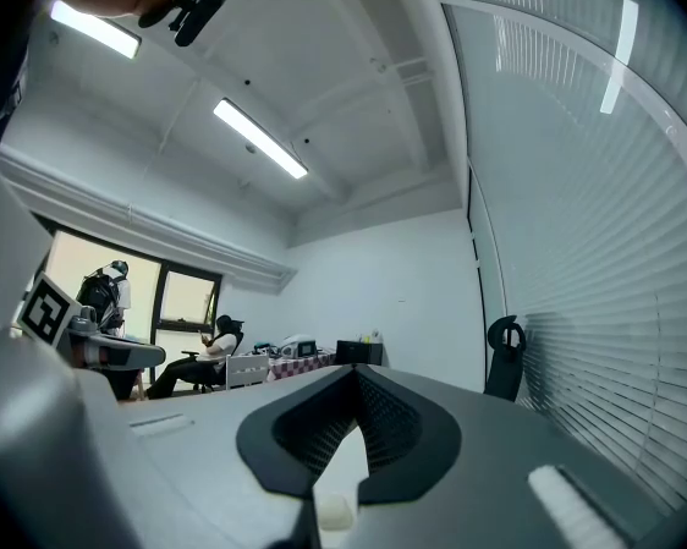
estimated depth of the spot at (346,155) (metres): 2.53
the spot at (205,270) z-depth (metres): 2.63
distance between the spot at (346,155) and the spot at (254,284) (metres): 2.64
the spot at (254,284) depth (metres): 3.16
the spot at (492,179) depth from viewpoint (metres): 0.78
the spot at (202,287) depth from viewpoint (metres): 2.64
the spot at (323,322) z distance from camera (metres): 2.76
